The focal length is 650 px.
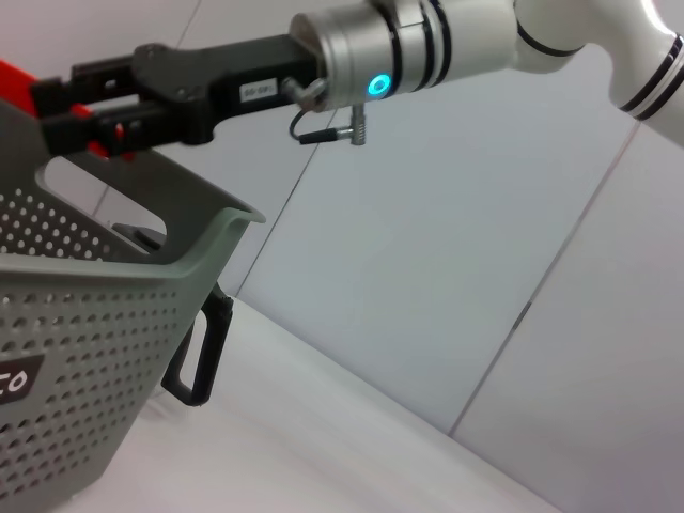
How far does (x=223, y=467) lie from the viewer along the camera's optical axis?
0.501 metres

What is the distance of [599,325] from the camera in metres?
0.857

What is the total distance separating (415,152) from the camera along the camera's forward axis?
958 millimetres

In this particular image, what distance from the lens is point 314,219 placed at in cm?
100.3

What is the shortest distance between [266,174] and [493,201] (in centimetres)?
35.3

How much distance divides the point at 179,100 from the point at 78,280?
0.139 meters

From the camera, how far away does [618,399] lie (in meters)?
0.843

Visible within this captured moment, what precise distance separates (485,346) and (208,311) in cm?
50.8

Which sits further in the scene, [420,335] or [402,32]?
[420,335]

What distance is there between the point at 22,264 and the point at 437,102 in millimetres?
809

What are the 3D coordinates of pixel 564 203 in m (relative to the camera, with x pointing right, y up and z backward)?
(0.310, 0.078, -0.883)

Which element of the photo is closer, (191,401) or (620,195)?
(191,401)

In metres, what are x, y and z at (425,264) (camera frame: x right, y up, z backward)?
(0.131, -0.005, -0.940)

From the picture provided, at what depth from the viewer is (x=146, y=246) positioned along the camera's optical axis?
0.513 m

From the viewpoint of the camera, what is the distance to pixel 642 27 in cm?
41.3

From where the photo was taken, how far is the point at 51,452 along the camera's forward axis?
1.021 ft

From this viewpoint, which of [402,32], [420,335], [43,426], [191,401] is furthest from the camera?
[420,335]

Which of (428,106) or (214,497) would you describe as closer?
(214,497)

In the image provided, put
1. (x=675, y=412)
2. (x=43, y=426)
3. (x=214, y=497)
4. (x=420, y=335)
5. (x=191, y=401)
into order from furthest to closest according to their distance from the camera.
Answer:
(x=420, y=335), (x=675, y=412), (x=191, y=401), (x=214, y=497), (x=43, y=426)

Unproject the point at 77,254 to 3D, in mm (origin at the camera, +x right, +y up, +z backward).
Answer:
(-175, 4, -446)

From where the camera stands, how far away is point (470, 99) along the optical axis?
3.073ft

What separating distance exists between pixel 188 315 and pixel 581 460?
66.7 cm

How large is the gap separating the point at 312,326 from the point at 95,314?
716 mm
